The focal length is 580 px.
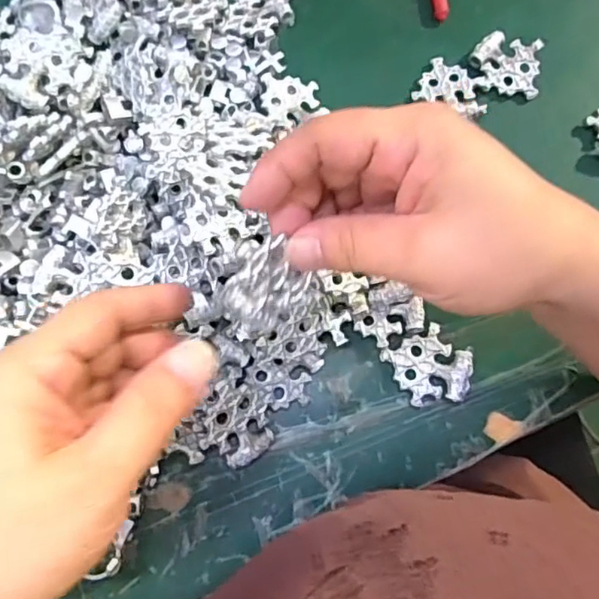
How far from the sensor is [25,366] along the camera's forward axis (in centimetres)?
18.4

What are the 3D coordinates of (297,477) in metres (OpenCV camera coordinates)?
(-0.001, 0.086, 0.297)

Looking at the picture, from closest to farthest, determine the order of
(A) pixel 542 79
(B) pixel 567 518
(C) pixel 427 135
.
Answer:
(C) pixel 427 135 < (B) pixel 567 518 < (A) pixel 542 79

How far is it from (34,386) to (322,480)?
159 millimetres

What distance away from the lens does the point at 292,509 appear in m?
0.294

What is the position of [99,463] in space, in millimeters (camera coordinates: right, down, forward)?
(-60, 49, 179)

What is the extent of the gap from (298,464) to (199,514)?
0.053 meters

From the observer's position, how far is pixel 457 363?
11.78 inches

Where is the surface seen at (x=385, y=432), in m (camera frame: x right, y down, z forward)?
(0.043, 0.066, 0.303)

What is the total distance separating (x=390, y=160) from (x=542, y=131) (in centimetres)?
18.6

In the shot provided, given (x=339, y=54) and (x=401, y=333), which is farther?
(x=339, y=54)

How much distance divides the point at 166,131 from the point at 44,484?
0.598 ft

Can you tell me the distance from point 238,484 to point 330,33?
26.3 centimetres

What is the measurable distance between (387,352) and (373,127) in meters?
0.144

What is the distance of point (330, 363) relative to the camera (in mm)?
309

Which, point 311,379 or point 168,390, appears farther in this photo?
point 311,379

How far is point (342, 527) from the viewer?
241 mm

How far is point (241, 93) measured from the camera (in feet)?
1.082

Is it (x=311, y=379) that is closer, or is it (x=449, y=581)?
(x=449, y=581)

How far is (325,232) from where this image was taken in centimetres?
21.2

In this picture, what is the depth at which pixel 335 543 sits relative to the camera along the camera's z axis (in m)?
0.241

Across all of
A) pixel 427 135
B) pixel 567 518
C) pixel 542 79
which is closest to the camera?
pixel 427 135

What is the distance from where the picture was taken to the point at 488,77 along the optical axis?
0.334 meters
